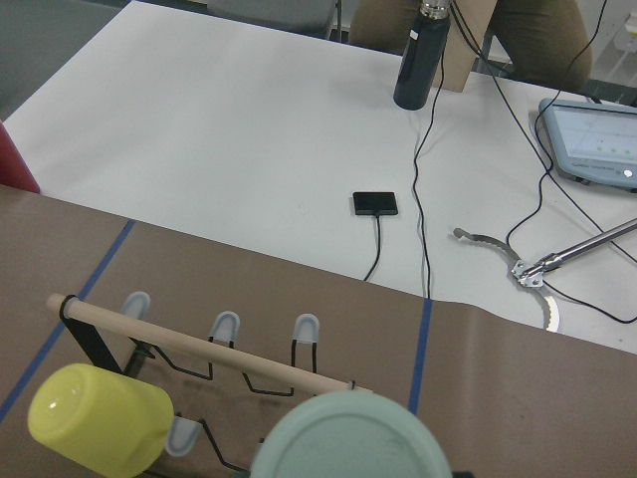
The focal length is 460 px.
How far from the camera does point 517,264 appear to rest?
29.29 inches

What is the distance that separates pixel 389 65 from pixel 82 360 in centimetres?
87.6

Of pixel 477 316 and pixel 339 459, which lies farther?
pixel 477 316

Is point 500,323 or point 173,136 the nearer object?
point 500,323

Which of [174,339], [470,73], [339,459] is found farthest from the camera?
[470,73]

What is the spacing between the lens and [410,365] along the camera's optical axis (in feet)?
1.734

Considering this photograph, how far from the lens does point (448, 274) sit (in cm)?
73.3

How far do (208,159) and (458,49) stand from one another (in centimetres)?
54.8

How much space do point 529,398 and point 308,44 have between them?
2.914ft

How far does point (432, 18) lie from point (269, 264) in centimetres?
56.4

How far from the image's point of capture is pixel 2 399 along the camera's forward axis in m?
0.470

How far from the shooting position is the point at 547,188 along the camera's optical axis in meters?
0.866

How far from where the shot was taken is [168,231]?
2.001 feet

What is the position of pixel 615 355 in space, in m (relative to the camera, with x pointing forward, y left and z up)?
(0.557, -0.359, -0.138)

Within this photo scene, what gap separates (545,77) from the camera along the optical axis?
1.105 metres

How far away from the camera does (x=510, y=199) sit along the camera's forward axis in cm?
84.2

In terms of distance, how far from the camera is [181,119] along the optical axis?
0.892 metres

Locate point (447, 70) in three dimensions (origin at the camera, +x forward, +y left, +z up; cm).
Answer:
(97.6, -27.2, 36.1)

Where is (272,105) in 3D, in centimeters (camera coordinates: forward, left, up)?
(94.1, 9.4, 27.7)

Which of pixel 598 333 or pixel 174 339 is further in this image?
pixel 598 333

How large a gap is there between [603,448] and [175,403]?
0.458 metres

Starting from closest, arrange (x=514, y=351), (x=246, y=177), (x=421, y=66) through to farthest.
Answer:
(x=514, y=351)
(x=246, y=177)
(x=421, y=66)

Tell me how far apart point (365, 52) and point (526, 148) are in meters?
0.427
